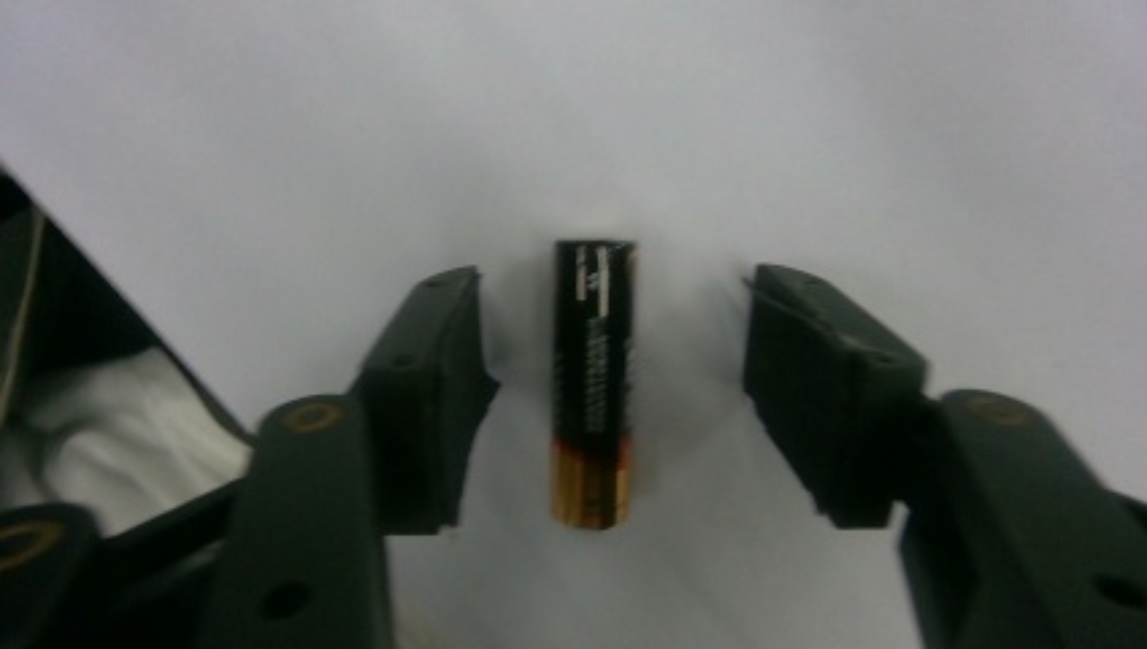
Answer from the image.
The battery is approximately 0.013 meters in width.
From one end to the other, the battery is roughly 0.051 meters.
